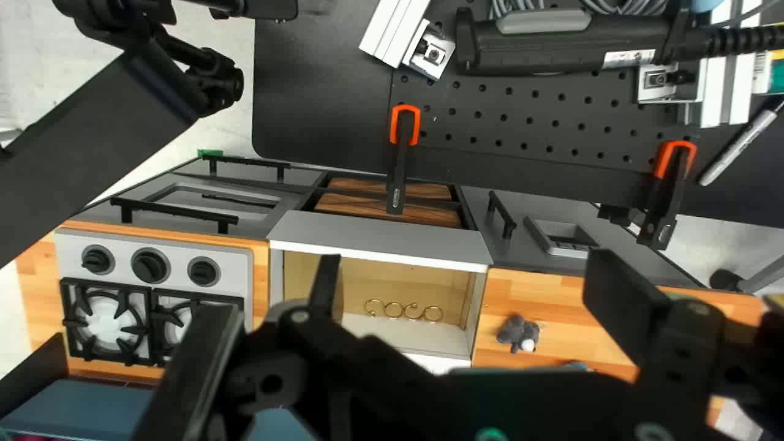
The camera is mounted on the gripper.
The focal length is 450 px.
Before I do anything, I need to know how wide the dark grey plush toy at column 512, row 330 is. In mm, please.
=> 56mm
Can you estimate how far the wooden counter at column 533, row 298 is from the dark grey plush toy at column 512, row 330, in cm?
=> 5.9cm
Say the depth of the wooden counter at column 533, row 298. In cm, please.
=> 65.2cm
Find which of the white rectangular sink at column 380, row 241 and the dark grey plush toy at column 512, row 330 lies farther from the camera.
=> the white rectangular sink
